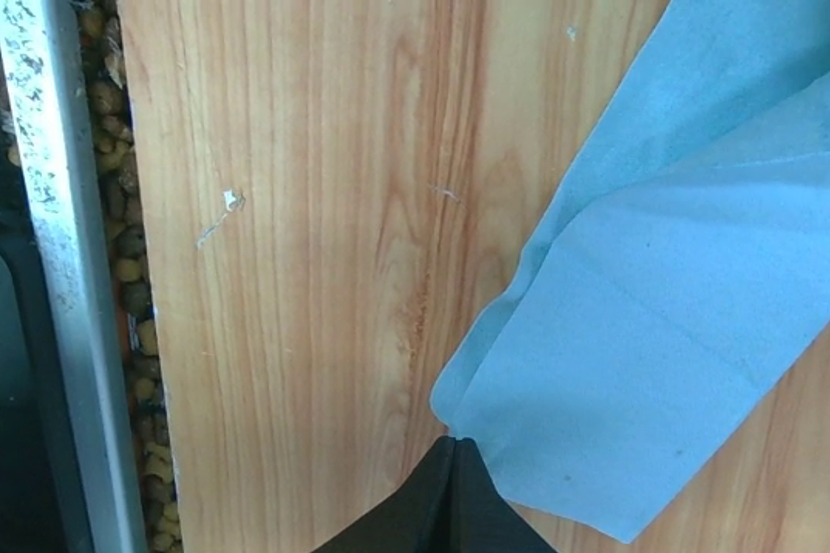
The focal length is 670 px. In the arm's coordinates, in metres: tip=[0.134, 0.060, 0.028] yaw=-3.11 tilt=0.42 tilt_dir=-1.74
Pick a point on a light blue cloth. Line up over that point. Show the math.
Light blue cloth: pixel (744, 192)
Where the gripper would land: (451, 420)
Error right in the picture: about 0.059 m
Error up in the picture: about 0.057 m
Picture right, in the arm's axes = (cos(yaw), sin(yaw)) = (cos(-3.11), sin(-3.11)) = (-1.000, -0.032)
Picture up, in the arm's axes = (-sin(yaw), cos(yaw)) = (0.032, -1.000)
Move = error right * picture right + error up * picture up = 0.059 * (-1.000, -0.032) + 0.057 * (0.032, -1.000) = (-0.057, -0.059) m
New position = tip + move = (0.134, 0.060) + (-0.057, -0.059) = (0.077, 0.001) m
Length of the move = sqrt((-0.057)^2 + (-0.059)^2) = 0.082 m
Lined up to begin with (within 0.02 m)? 0.082 >= 0.02, so no
